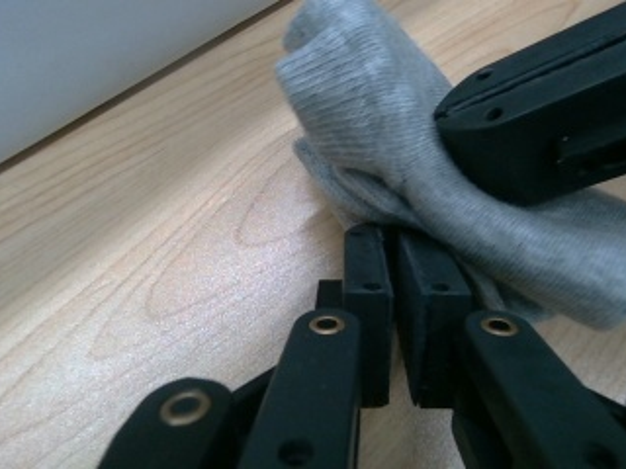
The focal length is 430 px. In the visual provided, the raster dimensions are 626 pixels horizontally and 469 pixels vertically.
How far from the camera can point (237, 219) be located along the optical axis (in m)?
0.125

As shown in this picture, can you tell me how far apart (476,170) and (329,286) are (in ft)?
0.118

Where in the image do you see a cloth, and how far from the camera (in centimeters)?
(378, 116), 8.0 centimeters

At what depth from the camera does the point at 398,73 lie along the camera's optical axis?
8.0 centimetres

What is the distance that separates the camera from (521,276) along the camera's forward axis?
0.242ft

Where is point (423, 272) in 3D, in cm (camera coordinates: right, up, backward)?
(1.9, -0.7, -7.3)

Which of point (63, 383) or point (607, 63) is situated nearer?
point (607, 63)

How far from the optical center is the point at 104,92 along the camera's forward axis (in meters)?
0.141

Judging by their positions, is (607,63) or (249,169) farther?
(249,169)

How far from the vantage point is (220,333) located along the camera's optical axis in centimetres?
10.8

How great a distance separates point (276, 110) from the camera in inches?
5.72

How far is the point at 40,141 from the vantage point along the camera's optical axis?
141mm

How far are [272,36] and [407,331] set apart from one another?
0.133 metres

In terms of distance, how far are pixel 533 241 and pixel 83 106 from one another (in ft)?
0.445

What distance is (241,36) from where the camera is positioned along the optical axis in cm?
16.6

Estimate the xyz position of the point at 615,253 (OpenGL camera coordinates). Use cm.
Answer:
(5.2, -0.3, -6.9)

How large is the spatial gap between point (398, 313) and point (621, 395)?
0.062 m

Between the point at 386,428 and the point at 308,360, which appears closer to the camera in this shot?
the point at 308,360
